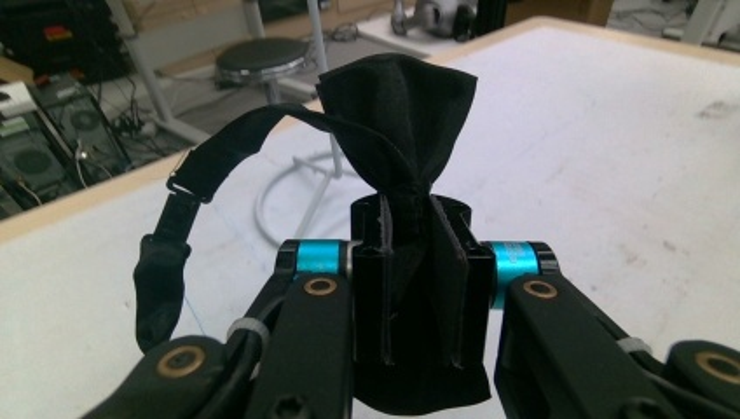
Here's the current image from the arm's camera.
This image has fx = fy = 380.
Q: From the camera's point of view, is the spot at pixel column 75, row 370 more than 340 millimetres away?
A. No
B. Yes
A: A.
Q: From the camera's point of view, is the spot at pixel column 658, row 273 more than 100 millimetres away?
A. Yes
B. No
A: A.
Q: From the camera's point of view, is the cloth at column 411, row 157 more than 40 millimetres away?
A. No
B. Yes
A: B.
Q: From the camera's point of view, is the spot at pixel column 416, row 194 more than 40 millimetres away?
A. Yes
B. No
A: A.
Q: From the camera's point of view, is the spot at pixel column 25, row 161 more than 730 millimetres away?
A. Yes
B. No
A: A.
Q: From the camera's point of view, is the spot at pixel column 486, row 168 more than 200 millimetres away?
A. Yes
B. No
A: A.
